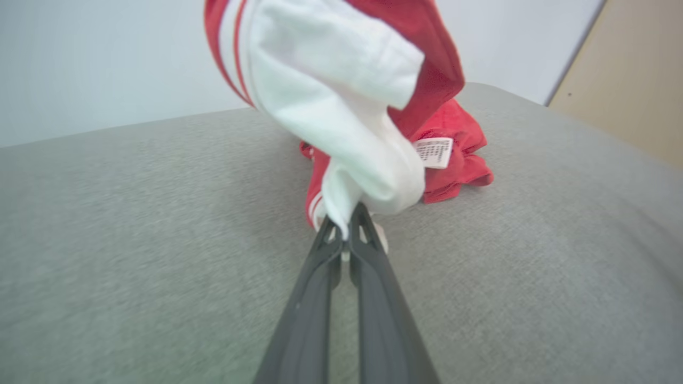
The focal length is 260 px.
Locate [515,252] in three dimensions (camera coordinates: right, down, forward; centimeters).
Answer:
(11.6, 3.3, 17.0)

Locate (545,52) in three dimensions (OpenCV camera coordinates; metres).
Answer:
(0.675, -0.506, 0.818)

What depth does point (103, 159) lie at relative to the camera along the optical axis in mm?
196

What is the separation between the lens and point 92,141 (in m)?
0.219

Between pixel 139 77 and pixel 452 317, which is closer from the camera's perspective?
pixel 452 317

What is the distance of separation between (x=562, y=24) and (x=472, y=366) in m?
1.124

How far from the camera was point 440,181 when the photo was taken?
0.181m

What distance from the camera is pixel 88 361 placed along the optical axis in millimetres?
96

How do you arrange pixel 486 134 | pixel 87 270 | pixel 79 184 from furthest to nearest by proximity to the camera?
pixel 486 134 > pixel 79 184 > pixel 87 270

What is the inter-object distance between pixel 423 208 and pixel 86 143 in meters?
0.290

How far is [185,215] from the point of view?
0.517 ft

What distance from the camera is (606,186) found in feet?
0.835

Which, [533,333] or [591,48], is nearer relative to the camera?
[533,333]

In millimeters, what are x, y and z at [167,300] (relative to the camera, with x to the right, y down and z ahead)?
(-82, 46, 119)

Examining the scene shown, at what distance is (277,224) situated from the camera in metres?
0.160

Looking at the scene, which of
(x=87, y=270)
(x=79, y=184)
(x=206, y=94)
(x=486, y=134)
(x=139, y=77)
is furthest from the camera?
(x=206, y=94)

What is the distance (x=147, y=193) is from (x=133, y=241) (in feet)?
0.143

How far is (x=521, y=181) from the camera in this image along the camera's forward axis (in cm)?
23.4

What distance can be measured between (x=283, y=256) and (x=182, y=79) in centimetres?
40.5

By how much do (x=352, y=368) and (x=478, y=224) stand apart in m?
0.131

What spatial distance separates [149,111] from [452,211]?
18.34 inches

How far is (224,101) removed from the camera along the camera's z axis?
0.449 metres
